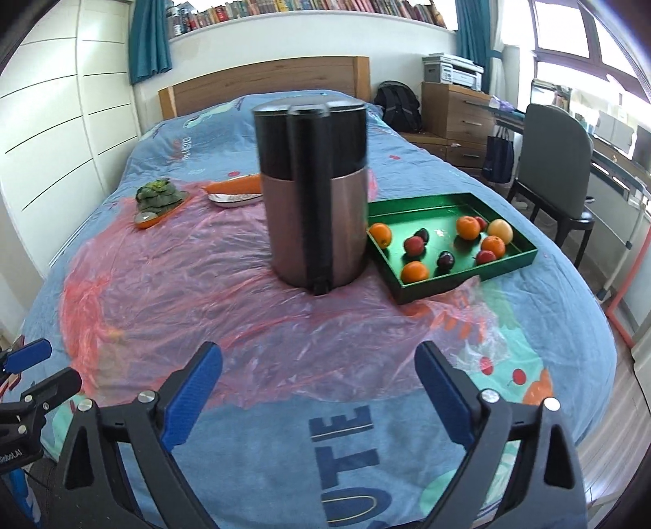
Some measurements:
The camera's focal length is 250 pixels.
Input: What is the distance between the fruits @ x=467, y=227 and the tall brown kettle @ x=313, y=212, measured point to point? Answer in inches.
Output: Just about 12.2 inches.
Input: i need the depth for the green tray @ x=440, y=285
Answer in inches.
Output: 11.5 inches.
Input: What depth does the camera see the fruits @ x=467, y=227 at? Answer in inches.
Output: It's roughly 14.5 inches from the lens.
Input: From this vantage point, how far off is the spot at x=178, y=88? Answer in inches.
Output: The camera is 48.5 inches from the spot at x=178, y=88.
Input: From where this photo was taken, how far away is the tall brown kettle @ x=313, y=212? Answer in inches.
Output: The depth is 7.9 inches.
